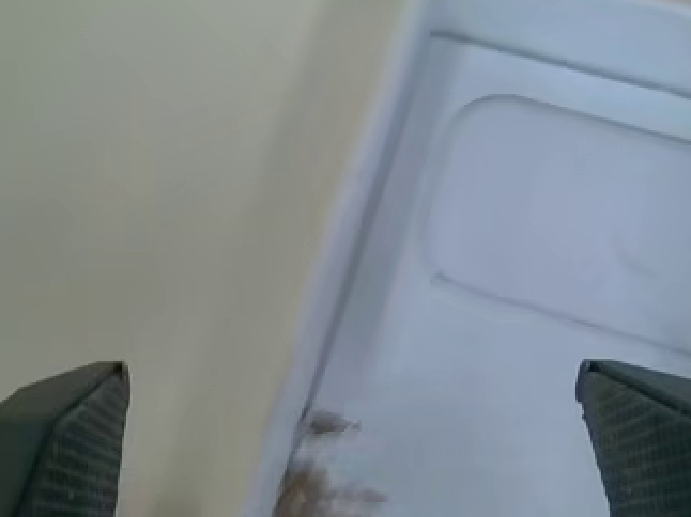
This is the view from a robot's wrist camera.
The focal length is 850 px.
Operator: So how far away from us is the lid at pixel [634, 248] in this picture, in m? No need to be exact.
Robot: 0.17 m
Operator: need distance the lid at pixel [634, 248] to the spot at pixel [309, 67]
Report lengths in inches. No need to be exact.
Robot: 3 in
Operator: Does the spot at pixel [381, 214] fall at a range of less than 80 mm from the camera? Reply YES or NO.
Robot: NO
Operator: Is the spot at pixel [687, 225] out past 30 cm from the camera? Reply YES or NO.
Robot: NO
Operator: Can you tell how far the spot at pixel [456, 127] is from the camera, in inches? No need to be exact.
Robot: 7 in
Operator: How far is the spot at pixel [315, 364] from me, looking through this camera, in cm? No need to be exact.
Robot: 16 cm
